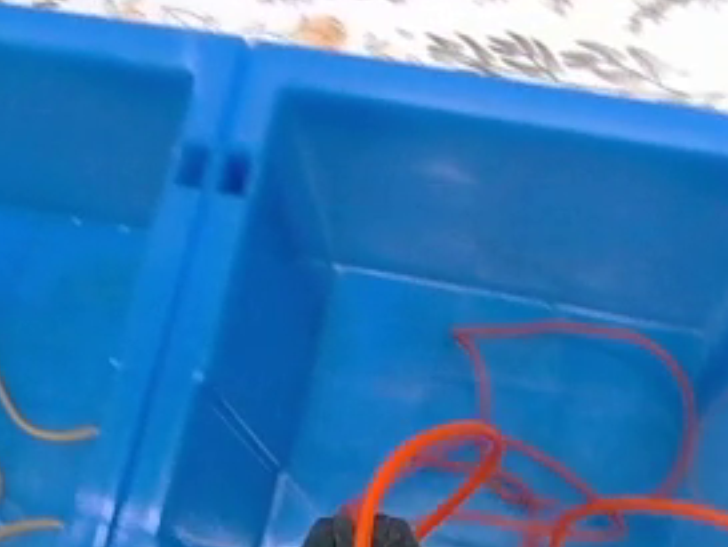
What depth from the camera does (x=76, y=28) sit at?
276 mm

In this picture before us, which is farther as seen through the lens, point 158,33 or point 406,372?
point 406,372

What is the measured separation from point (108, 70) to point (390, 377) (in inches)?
5.26

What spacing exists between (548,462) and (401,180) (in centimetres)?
10.5

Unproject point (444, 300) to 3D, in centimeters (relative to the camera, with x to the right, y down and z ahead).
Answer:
(2.7, 0.9, 35.4)

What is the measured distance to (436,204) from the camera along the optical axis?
0.992ft

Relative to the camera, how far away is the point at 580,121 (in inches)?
9.99

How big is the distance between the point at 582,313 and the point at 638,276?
37 millimetres

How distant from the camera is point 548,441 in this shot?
0.335 metres

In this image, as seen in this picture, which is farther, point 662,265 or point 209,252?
point 662,265

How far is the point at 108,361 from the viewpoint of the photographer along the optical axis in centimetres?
35.6

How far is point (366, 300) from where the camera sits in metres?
0.356

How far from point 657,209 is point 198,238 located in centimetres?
11.9

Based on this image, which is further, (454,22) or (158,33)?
(454,22)

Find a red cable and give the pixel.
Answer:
(454, 444)

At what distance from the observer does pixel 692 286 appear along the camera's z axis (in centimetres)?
31.2

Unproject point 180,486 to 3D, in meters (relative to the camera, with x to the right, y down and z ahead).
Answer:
(-0.042, 0.049, 0.237)

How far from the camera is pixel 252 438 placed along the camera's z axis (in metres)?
0.290
